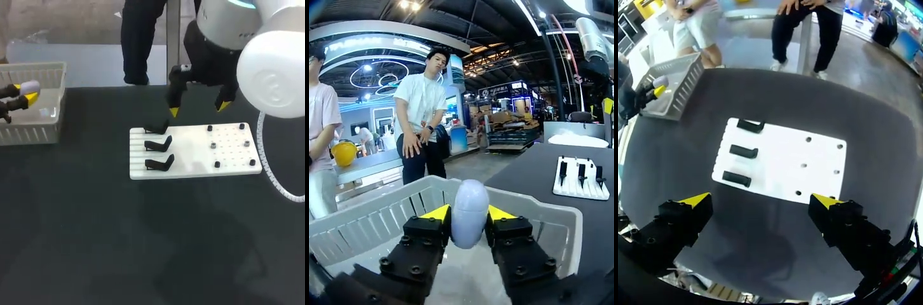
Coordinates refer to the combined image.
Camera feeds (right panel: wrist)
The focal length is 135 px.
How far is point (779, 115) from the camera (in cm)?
32.0
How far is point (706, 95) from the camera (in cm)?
35.2
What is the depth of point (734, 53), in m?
1.297
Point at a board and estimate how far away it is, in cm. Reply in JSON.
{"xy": [788, 162], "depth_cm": 28.9}
